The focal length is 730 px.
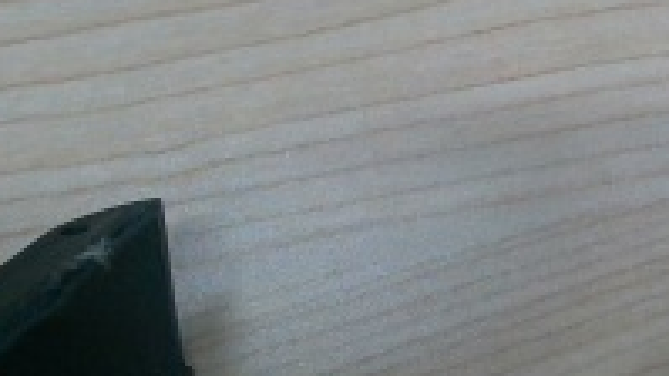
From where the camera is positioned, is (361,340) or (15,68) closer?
(361,340)

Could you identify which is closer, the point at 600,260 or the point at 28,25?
the point at 600,260

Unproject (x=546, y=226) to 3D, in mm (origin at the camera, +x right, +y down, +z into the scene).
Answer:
(32, 6, 106)

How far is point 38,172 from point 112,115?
1.4cm

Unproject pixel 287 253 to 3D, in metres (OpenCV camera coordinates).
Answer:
(-0.006, 0.010, 0.110)

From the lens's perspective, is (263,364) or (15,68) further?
(15,68)

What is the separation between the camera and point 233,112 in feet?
0.401

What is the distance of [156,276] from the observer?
0.280ft

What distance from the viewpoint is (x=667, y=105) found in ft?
0.364

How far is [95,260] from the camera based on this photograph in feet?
0.250

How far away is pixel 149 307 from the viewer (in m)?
0.084

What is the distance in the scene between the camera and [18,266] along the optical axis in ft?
0.252

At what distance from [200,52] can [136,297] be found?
0.191 ft

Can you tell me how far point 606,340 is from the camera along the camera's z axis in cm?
9.7

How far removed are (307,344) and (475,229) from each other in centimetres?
2.9

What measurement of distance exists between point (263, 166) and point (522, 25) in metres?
0.049

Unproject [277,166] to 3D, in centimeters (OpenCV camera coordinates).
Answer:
(-0.8, -0.3, 11.7)

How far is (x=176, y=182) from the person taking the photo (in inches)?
4.64

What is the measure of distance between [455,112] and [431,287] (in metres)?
0.029

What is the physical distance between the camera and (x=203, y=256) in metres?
0.112

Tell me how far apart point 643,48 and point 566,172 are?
0.090 feet
